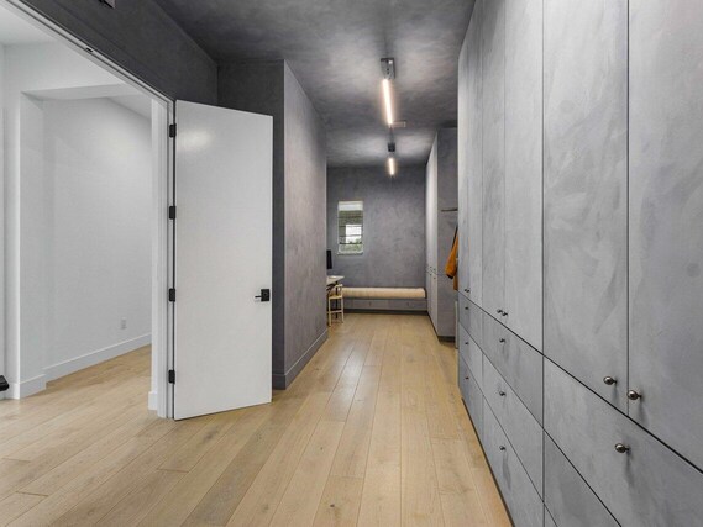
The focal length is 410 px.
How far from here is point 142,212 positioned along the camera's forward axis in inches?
216

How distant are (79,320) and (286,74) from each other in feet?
11.0

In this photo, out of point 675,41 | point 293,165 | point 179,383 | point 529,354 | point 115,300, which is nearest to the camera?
point 675,41

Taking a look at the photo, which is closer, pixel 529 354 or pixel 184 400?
pixel 529 354

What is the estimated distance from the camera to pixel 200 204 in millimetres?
3102

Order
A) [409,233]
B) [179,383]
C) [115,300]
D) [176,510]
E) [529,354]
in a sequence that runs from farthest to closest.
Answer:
[409,233] → [115,300] → [179,383] → [176,510] → [529,354]

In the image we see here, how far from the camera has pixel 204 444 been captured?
2.66 m

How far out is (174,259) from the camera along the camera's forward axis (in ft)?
10.0

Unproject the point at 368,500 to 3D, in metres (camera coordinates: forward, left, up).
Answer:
(2.09, -0.09, -1.21)

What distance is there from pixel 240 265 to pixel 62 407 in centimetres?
186

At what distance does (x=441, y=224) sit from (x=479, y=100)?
3.40 meters

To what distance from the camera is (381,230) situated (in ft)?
29.1

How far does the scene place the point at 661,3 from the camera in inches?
32.8

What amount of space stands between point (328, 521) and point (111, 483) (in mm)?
1239

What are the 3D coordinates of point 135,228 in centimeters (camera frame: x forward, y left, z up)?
(535, 289, 46)

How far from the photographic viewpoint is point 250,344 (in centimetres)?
334

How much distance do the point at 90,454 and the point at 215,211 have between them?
1.83m

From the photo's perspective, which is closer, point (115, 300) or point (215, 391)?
point (215, 391)

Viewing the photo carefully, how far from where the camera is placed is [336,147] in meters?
7.09

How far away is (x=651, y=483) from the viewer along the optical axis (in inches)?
34.7

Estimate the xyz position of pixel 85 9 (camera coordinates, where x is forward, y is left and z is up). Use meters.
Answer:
(2.09, 1.39, 1.33)

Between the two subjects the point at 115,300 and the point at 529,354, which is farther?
the point at 115,300

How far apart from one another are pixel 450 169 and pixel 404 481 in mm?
4641
